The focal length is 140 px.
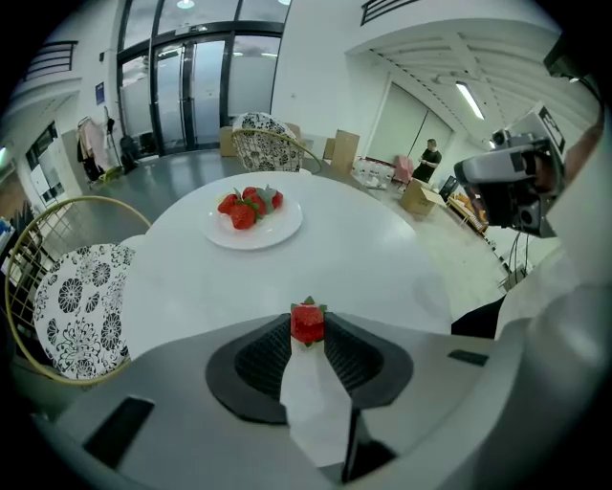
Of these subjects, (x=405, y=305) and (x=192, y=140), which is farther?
(x=192, y=140)

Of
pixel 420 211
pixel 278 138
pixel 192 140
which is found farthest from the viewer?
pixel 420 211

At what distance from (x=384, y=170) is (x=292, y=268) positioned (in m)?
4.24

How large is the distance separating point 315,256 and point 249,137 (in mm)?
626

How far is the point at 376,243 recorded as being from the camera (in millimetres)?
249

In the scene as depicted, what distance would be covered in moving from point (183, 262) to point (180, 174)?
100.70 inches

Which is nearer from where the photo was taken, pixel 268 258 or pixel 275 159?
pixel 268 258

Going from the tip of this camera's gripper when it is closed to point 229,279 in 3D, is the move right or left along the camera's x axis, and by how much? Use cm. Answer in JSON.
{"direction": "left", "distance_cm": 11.2}

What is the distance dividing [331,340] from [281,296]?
9.9 centimetres

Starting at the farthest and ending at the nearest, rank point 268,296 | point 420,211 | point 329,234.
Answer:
point 420,211, point 329,234, point 268,296

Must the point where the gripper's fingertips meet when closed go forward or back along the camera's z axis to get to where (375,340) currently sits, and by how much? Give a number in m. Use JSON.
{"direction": "back", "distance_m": 0.049}

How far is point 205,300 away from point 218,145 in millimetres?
3478

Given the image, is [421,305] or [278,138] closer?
[421,305]

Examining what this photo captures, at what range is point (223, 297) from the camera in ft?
0.54

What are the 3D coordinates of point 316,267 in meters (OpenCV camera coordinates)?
(0.015, 0.027, 0.207)

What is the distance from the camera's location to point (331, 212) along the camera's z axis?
0.28 metres

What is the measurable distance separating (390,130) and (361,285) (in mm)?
4355

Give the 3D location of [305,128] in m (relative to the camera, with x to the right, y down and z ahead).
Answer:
(-0.015, -2.308, 2.316)

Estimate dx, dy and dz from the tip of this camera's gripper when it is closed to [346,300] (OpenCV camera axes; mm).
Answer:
(45, 15, 71)

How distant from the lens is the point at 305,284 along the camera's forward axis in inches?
7.43

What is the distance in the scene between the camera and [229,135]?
1.81 m

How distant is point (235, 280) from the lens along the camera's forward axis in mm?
179

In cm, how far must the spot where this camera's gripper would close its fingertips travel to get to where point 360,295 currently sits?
10.4

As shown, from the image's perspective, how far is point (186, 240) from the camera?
8.00 inches

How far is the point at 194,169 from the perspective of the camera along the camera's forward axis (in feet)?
5.91

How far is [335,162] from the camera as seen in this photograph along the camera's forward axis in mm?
2854

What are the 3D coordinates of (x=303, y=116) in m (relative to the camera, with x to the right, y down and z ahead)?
(-0.050, -2.458, 2.133)
